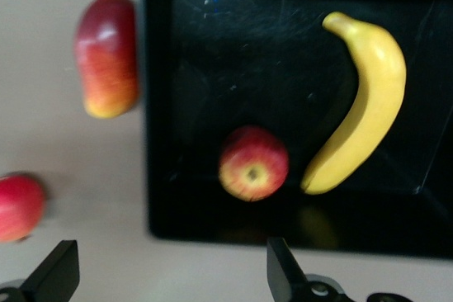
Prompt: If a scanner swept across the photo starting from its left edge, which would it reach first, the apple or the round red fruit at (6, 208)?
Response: the round red fruit

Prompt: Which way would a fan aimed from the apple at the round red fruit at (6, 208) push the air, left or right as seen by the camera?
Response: left

